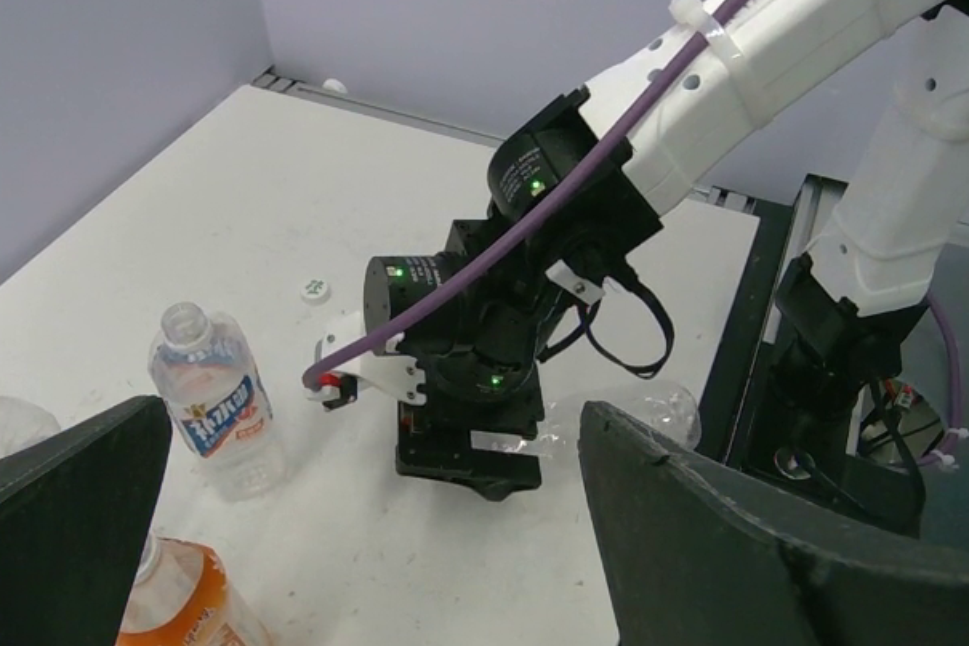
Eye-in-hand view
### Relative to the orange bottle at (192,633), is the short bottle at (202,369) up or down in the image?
Up.

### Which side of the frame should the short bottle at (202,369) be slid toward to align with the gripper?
Right.

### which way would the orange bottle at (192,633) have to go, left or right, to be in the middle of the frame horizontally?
Right.

